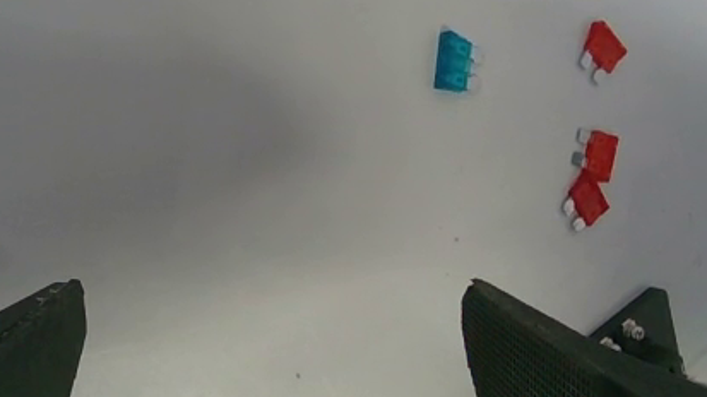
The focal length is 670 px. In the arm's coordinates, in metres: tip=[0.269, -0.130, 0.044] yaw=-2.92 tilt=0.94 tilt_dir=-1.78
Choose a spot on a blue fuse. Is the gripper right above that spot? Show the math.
Blue fuse: at (456, 53)
Spot straight below the gripper: (180, 269)
Error right in the image ≈ 0.096 m
Error up in the image ≈ 0.066 m
Image right, in the arm's axes = (cos(yaw), sin(yaw)) = (cos(-2.92), sin(-2.92)) = (-0.976, -0.220)
Image up, in the arm's axes = (-sin(yaw), cos(yaw)) = (0.220, -0.976)
Move = error right × image right + error up × image up = 0.096 × (-0.976, -0.220) + 0.066 × (0.220, -0.976) = (-0.079, -0.086) m
Goal = tip + move = (0.269, -0.130) + (-0.079, -0.086) = (0.190, -0.216) m
Distance to move = √((-0.079)² + (-0.086)²) = 0.117 m
Lined up (within 0.02 m)? 0.117 ≥ 0.02, so no
